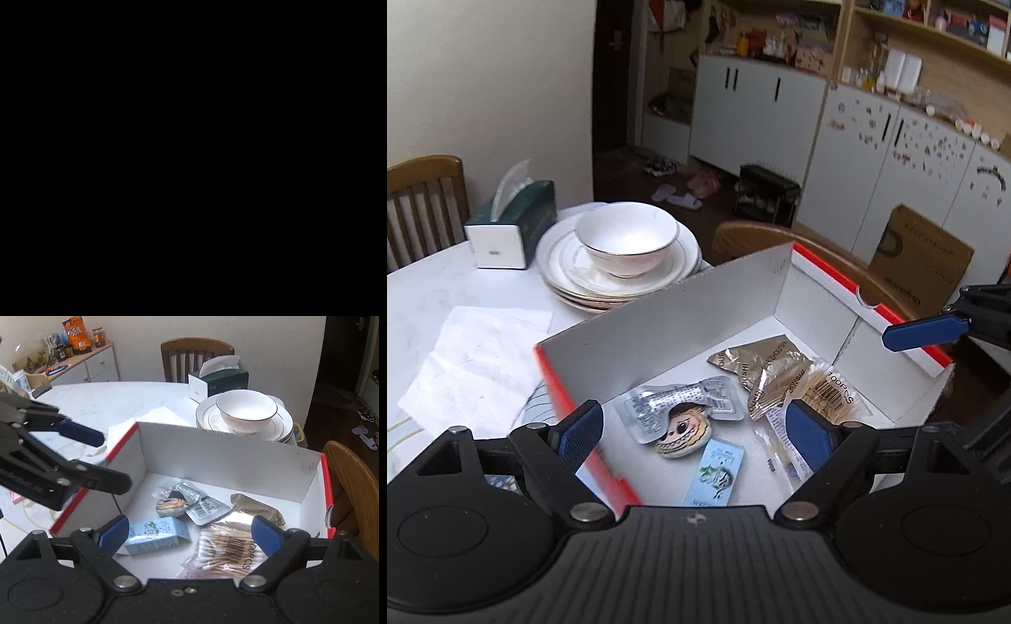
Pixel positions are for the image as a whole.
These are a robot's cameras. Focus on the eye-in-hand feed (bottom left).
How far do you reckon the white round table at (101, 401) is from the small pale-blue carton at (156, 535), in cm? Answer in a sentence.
The actual distance between the white round table at (101, 401) and the small pale-blue carton at (156, 535) is close to 52.1 centimetres.

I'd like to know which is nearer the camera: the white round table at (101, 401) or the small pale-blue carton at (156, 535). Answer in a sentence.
Of the white round table at (101, 401) and the small pale-blue carton at (156, 535), the shallower in depth is the small pale-blue carton.

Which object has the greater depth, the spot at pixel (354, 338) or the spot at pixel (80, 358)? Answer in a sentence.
Comparing the spot at pixel (80, 358) and the spot at pixel (354, 338), the more distant object is the spot at pixel (354, 338).

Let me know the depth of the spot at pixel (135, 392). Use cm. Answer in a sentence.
From the viewpoint of this photo, the spot at pixel (135, 392) is 65.3 centimetres away.

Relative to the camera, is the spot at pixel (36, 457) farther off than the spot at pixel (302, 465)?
No

